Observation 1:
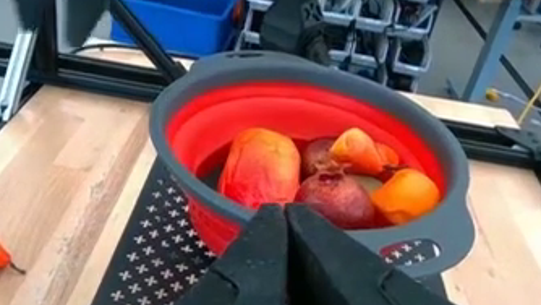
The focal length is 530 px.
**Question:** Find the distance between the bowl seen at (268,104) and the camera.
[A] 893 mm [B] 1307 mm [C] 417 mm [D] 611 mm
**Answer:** C

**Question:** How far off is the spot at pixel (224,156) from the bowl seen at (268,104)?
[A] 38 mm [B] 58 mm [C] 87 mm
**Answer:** B

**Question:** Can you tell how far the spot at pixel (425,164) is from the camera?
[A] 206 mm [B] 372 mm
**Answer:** B

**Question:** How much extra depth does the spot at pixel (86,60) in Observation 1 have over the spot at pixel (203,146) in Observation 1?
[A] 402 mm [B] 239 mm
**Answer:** A

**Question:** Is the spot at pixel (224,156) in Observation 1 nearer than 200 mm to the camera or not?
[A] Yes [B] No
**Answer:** B

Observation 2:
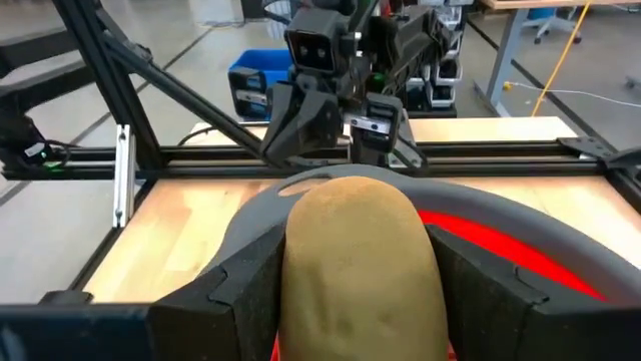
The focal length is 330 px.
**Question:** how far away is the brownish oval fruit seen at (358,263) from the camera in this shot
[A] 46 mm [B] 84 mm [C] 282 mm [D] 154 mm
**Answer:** B

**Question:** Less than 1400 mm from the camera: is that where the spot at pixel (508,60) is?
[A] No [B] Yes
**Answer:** A

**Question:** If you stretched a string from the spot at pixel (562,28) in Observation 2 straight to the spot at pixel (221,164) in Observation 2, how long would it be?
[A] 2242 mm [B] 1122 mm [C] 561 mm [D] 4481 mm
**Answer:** D

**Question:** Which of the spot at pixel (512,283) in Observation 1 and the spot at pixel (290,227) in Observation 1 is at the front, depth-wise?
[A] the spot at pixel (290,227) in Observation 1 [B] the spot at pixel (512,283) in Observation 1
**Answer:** A

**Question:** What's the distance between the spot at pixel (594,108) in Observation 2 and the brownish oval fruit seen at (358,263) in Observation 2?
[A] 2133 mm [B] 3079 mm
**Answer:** B

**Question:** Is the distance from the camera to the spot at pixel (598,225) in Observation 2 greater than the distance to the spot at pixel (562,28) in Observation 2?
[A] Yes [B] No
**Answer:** B

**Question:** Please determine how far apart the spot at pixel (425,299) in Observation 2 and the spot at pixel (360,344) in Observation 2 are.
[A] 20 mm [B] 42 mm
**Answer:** A

